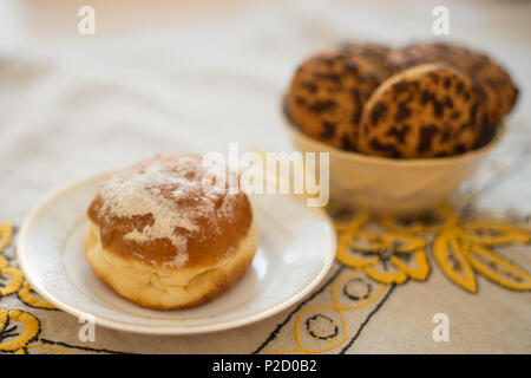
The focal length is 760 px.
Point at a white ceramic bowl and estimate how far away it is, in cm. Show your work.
Location: (393, 176)
Opposite edges: (296, 148), (469, 176)
Apparent size = √((469 - 296)² + (176 - 148)²) = 175 px
Actual size ≈ 10.5 cm
Depth = focal length · actual size / apparent size = 760 · 10.5 / 175 = 45.6 cm
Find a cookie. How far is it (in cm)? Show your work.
Location: (479, 73)
Opposite edges: (415, 44), (511, 108)
Apparent size = √((511 - 415)² + (108 - 44)²) = 115 px
Actual size ≈ 7.5 cm
Depth = focal length · actual size / apparent size = 760 · 7.5 / 115 = 49.6 cm
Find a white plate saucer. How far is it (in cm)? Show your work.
Location: (240, 306)
Opposite edges: (20, 264), (329, 266)
Apparent size = √((329 - 20)² + (266 - 264)²) = 309 px
Actual size ≈ 16.2 cm
Depth = focal length · actual size / apparent size = 760 · 16.2 / 309 = 39.8 cm
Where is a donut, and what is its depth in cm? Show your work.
Location: (169, 233)
Opposite edges: (89, 226), (256, 241)
Apparent size = √((256 - 89)² + (241 - 226)²) = 168 px
Actual size ≈ 8.5 cm
Depth = focal length · actual size / apparent size = 760 · 8.5 / 168 = 38.5 cm
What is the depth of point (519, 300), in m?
0.414
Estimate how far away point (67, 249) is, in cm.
41.1
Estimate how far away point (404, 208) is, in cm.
47.6
